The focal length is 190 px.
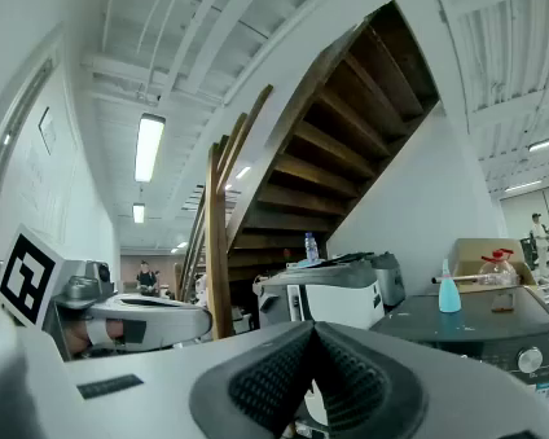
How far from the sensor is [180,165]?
270.0 centimetres

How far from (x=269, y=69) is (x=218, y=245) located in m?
1.437

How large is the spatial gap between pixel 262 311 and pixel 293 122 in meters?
1.153

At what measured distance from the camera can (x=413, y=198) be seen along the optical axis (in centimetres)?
160.7

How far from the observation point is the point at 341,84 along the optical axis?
3.734ft

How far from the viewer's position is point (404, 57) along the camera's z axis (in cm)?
107.0

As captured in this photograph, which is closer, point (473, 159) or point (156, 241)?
point (473, 159)

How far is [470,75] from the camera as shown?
3.395ft

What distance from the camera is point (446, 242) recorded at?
4.414 feet

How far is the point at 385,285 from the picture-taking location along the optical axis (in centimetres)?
132.3

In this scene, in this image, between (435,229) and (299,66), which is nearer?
(299,66)

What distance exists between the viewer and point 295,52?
1.031 metres

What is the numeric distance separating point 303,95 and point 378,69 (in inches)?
26.12

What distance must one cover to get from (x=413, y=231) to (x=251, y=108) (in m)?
1.841

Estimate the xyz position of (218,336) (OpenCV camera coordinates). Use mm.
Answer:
(-514, 980, 1541)

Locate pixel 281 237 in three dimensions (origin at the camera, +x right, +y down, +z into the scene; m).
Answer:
(0.074, 0.197, 2.133)

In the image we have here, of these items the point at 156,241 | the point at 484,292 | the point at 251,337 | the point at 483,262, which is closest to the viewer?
the point at 251,337

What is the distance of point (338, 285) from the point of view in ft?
2.750

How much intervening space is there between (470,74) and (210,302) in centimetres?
329.2

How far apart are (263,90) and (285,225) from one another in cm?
120.0

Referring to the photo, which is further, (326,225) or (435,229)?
(326,225)

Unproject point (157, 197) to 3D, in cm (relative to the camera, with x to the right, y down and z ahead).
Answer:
(-220.7, -40.8, 354.2)

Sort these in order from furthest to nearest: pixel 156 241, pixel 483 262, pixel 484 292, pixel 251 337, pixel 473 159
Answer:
pixel 156 241
pixel 473 159
pixel 483 262
pixel 484 292
pixel 251 337
